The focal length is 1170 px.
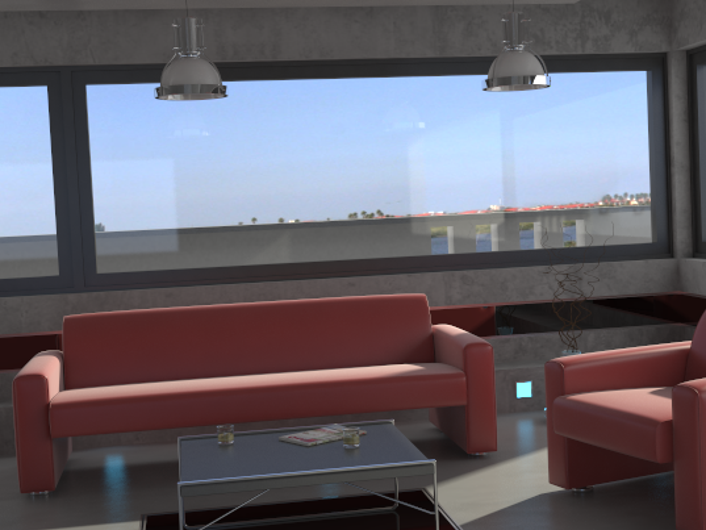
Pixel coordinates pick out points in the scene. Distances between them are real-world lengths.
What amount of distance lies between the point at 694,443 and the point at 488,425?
194 cm

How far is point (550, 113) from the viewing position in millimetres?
8333

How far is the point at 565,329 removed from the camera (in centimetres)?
827

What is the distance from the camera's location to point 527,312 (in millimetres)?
8220

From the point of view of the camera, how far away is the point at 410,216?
27.0ft

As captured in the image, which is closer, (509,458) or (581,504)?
(581,504)

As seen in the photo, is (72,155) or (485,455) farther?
(72,155)

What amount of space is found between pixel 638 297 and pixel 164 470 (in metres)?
3.65

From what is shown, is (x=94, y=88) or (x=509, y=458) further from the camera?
(x=94, y=88)

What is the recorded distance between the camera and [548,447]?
5723 millimetres

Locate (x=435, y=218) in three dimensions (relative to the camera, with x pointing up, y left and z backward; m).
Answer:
(0.33, -0.59, -8.25)

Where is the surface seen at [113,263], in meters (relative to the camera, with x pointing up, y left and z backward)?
(0.01, 1.61, -7.94)

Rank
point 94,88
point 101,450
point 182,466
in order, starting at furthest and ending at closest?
point 94,88, point 101,450, point 182,466

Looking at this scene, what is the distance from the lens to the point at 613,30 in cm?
822

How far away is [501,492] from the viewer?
5792 millimetres

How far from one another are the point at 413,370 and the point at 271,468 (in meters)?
1.97

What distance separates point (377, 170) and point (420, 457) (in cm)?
368

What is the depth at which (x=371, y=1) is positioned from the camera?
22.3 ft

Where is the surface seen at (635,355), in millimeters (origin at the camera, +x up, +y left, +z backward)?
(-453, -1410, -5753)

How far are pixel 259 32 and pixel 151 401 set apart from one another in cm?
286

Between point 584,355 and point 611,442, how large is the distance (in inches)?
27.4

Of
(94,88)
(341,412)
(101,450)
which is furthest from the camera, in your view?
(94,88)

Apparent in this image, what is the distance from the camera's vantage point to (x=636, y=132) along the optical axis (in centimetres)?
844
